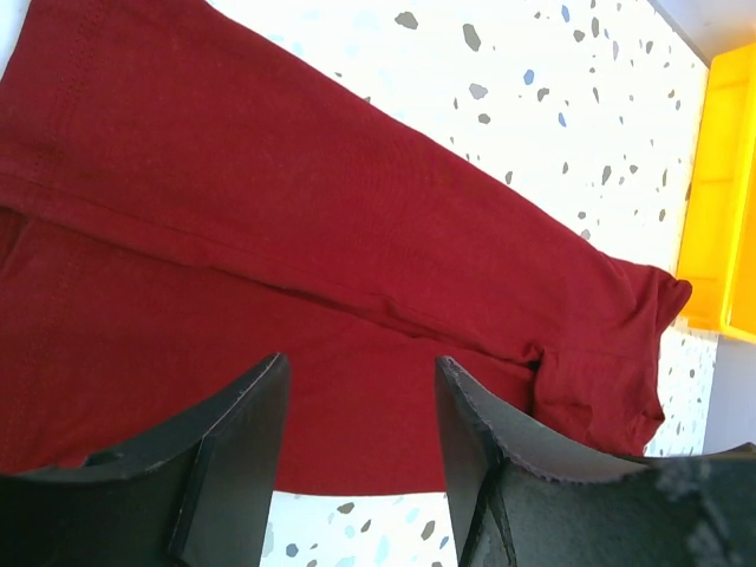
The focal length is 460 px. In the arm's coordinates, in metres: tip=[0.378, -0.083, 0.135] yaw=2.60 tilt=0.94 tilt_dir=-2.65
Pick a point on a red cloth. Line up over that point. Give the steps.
Red cloth: pixel (221, 212)
Where the gripper would land: (238, 320)
Error right in the image ≈ -0.008 m
Error up in the image ≈ 0.056 m
Image right, in the arm's axes = (cos(yaw), sin(yaw)) = (cos(2.60), sin(2.60)) = (-0.857, 0.516)
Image up, in the arm's axes = (-sin(yaw), cos(yaw)) = (-0.516, -0.857)
Move = error right · image right + error up · image up = -0.008 · (-0.857, 0.516) + 0.056 · (-0.516, -0.857) = (-0.022, -0.052) m
Goal = tip + move = (0.378, -0.083) + (-0.022, -0.052) = (0.356, -0.135) m
Distance to move = √((-0.022)² + (-0.052)²) = 0.056 m
Already lined up (within 0.02 m)? 0.056 ≥ 0.02, so no
